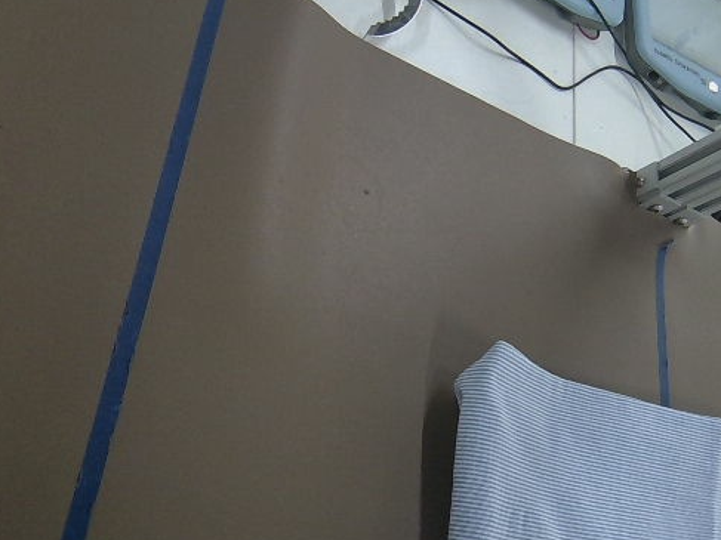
Between pixel (396, 113) and pixel (289, 406), which is further from where the shot was taken?
(a) pixel (396, 113)
(b) pixel (289, 406)
Answer:
(a)
Between pixel (701, 85) and pixel (530, 518), which is further from where the shot was taken?
(a) pixel (530, 518)
(b) pixel (701, 85)
Answer:
(b)
